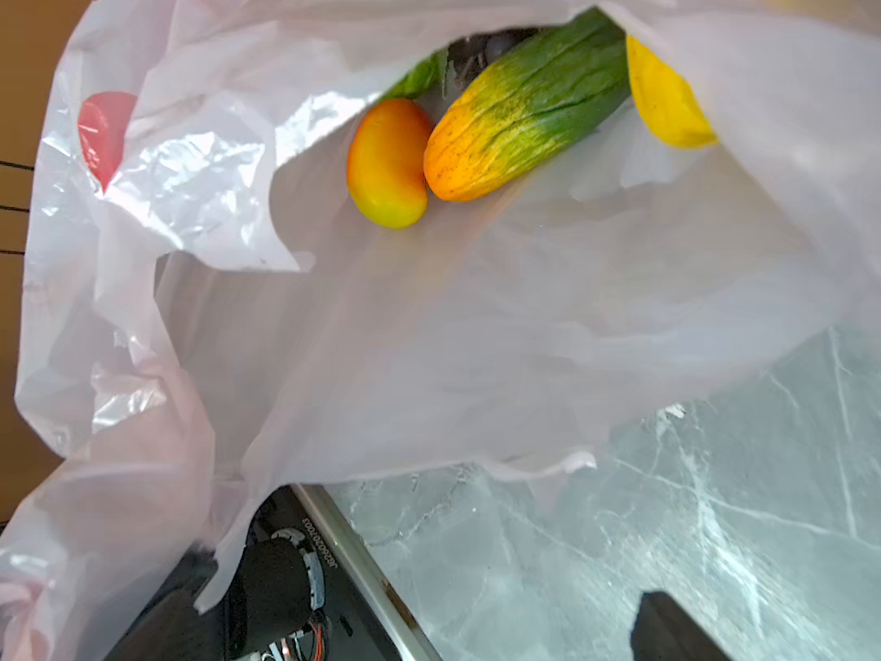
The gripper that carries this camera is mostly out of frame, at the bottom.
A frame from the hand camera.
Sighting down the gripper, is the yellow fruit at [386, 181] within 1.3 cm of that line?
No.
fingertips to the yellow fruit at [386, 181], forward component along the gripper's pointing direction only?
About 22.3 cm.
